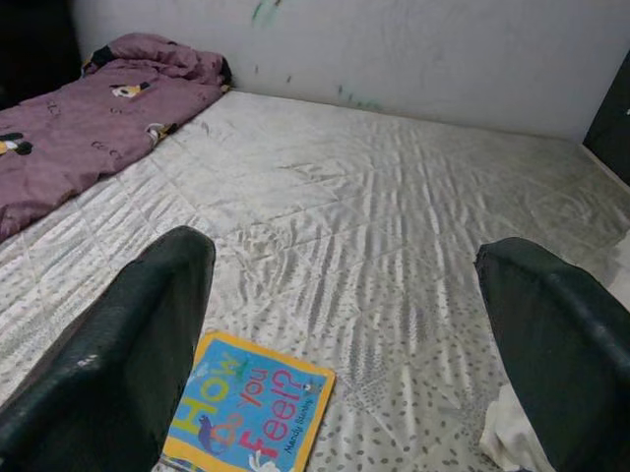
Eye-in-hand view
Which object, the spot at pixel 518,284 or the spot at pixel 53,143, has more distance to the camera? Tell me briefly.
That's the spot at pixel 53,143.

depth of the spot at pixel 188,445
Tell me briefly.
Its depth is about 41.0cm.

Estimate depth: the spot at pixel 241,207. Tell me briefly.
That's 79.1cm.

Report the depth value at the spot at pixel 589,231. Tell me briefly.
Close to 85.4cm.

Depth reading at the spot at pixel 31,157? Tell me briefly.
It's about 83.5cm away.

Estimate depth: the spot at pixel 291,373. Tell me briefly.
The depth is 48.9cm.

